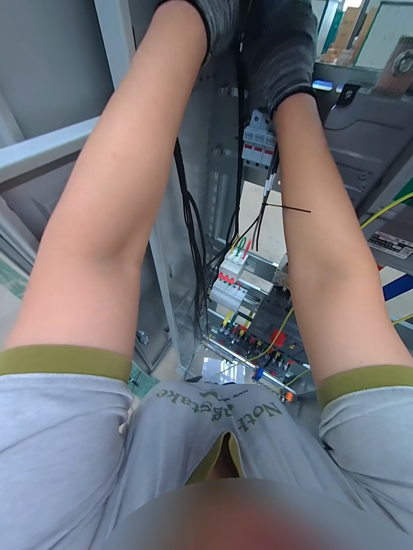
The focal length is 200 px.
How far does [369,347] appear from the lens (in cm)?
18.3

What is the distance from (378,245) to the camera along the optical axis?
0.881 feet

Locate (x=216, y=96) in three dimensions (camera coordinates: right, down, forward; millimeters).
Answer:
(17, -303, 336)

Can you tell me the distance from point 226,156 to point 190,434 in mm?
463

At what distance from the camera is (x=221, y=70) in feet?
1.041

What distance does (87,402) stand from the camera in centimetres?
12.9

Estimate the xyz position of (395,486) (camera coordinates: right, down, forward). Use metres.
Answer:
(0.131, 0.147, 0.137)

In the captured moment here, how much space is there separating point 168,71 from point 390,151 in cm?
25.9

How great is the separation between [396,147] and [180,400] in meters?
0.393

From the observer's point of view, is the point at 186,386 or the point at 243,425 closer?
the point at 243,425

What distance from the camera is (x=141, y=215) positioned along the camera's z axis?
18.3 cm

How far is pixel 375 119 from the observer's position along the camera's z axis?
22.0 centimetres

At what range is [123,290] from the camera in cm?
17.5

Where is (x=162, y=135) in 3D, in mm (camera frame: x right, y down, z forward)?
(-39, -126, 179)

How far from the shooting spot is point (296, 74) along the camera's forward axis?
22.8cm

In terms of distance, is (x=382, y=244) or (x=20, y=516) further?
(x=382, y=244)

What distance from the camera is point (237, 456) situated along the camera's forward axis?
7.14 inches

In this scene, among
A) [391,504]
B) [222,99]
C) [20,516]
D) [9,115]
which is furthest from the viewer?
[222,99]

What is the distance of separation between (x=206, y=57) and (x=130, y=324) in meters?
0.267

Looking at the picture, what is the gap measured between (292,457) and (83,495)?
17.6cm

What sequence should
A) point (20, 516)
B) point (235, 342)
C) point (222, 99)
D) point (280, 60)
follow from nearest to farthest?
point (20, 516) < point (280, 60) < point (222, 99) < point (235, 342)

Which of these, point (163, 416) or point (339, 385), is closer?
point (339, 385)

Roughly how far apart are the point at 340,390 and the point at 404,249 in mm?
207
